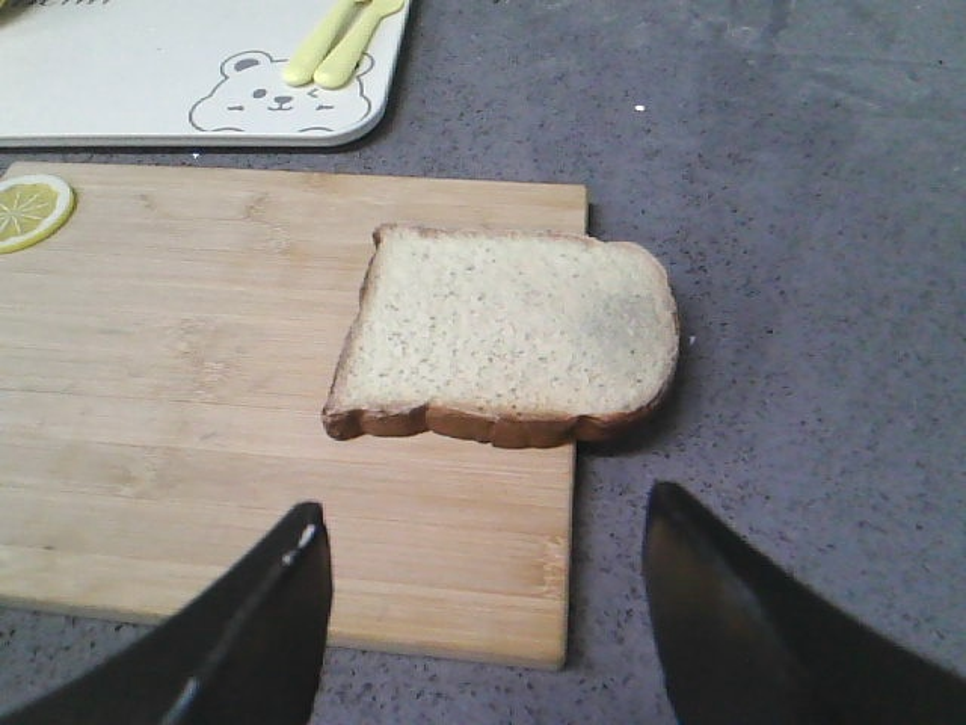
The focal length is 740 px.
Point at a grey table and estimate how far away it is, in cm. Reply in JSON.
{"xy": [785, 227], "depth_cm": 38.7}
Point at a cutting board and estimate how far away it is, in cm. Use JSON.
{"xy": [228, 393], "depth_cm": 32.0}
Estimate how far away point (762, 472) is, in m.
0.300
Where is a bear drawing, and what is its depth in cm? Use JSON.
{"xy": [279, 91], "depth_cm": 48.3}
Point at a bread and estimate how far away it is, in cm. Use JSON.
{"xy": [506, 337], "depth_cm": 31.0}
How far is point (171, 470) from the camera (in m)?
0.297
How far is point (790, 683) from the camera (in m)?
0.064
